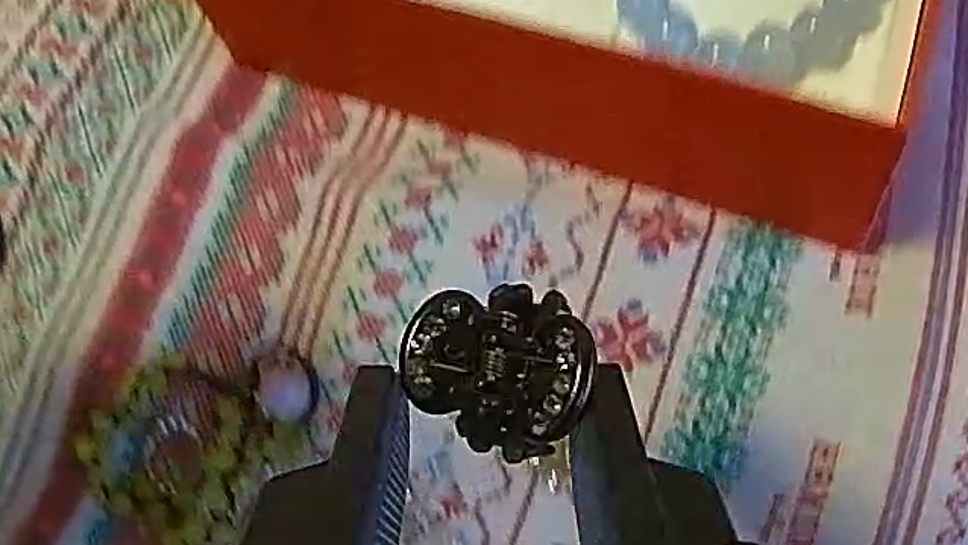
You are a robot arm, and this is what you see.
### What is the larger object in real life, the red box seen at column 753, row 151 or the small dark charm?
the red box

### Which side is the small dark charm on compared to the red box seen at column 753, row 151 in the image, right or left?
left

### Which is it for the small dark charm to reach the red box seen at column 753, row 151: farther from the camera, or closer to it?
farther

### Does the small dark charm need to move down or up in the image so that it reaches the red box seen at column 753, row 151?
up

